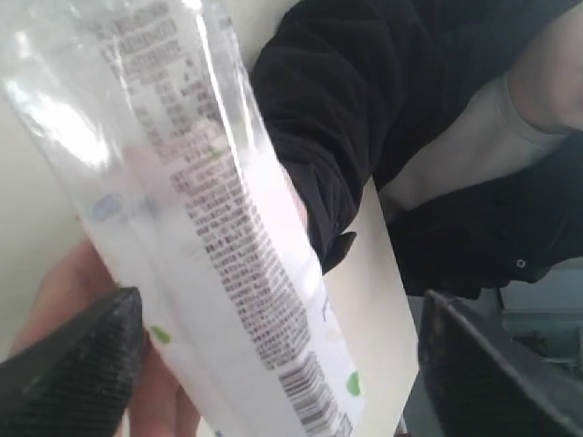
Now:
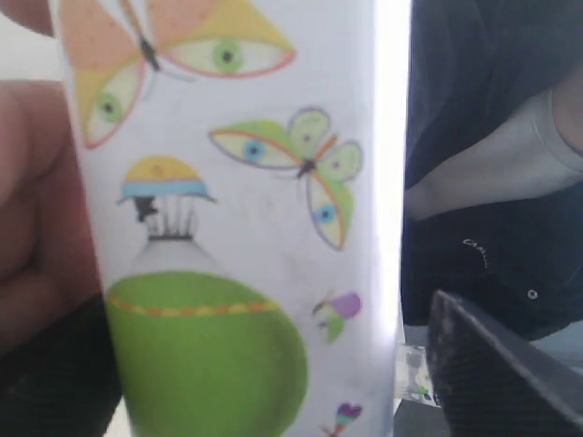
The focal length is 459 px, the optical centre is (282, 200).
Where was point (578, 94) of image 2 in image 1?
[530, 75]
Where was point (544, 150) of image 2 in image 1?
[508, 130]
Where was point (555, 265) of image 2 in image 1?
[536, 233]
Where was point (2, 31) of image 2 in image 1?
[13, 133]
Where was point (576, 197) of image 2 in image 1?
[546, 168]
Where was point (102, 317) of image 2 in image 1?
on the gripper
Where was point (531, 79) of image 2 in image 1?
[484, 68]
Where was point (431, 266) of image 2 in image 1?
[427, 249]
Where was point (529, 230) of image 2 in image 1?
[508, 204]
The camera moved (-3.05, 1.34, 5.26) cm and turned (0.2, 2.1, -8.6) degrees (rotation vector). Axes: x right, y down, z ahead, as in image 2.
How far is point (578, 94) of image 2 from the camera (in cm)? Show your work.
Match in image 1: (530, 75)
Lens distortion: small
With the camera's turn undone = (530, 75) rotated by (-0.2, -2.1, 8.6) degrees = (524, 116)
Disparity in x = 524 - 578 = -54 px
Pixels from centre = 524 - 282 = 242 px
Depth = (focal length * move right - pixels from centre * move ahead) / disparity = (459 * (-3.05) - 242 * 5.26) / (-54) = (-1399.95 - 1272.92) / (-54) = -2672.87 / (-54) = 49.5 cm
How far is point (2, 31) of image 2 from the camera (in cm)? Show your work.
Match in image 1: (13, 133)
Lens distortion: small
With the camera's turn undone = (13, 133) rotated by (-0.2, -2.1, 8.6) degrees = (3, 92)
Disparity in y = 92 - 31 = 61 px
Pixels from centre = 92 - 200 = -108 px
Depth = (focal length * move down - pixels from centre * move ahead) / disparity = (459 * 1.34 - (-108) * 5.26) / 61 = (615.06 - (-568.08)) / 61 = 1183.14 / 61 = 19.4 cm
